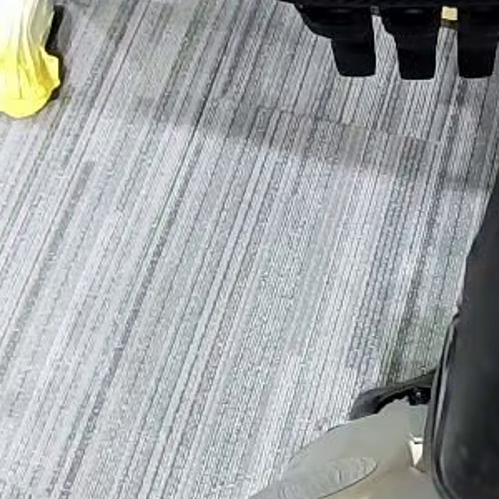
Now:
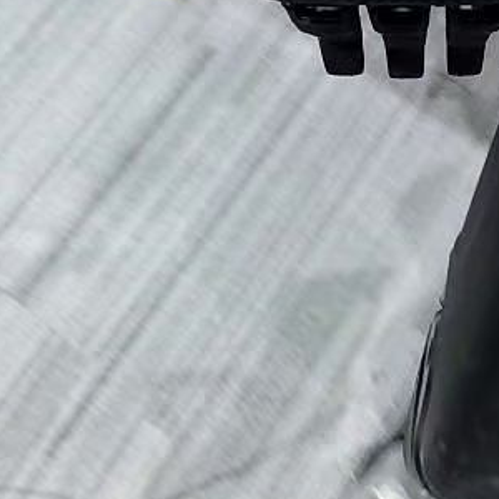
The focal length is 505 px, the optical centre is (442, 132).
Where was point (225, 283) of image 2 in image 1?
[155, 386]
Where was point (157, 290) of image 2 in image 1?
[92, 414]
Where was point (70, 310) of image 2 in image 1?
[15, 459]
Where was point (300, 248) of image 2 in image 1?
[220, 328]
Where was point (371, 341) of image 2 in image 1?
[310, 397]
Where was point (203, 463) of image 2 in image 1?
out of view
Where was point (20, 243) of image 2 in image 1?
out of view
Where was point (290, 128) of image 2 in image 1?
[183, 215]
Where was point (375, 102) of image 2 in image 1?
[258, 163]
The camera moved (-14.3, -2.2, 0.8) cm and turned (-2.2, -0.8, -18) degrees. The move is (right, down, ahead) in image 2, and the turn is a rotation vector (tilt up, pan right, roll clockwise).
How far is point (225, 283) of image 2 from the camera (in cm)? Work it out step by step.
Same point in image 1: (155, 386)
Lens distortion: small
With the camera's turn undone = (155, 386) rotated by (2.2, 0.8, 18) degrees = (109, 264)
Disparity in x = 109 - 225 = -116 px
Pixels from centre = 109 - 442 = -333 px
Depth = (focal length * move right - pixels from centre * move ahead) / disparity = (505 * (-14.3) - (-333) * 0.8) / (-116) = (-7221.5 - (-266.4)) / (-116) = -6955.1 / (-116) = 60.0 cm
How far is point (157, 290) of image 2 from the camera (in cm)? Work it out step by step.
Same point in image 1: (92, 414)
Lens distortion: small
With the camera's turn undone = (92, 414) rotated by (2.2, 0.8, 18) degrees = (43, 270)
Disparity in x = 43 - 157 = -114 px
Pixels from centre = 43 - 442 = -399 px
Depth = (focal length * move right - pixels from centre * move ahead) / disparity = (505 * (-14.3) - (-399) * 0.8) / (-114) = (-7221.5 - (-319.2)) / (-114) = -6902.3 / (-114) = 60.5 cm
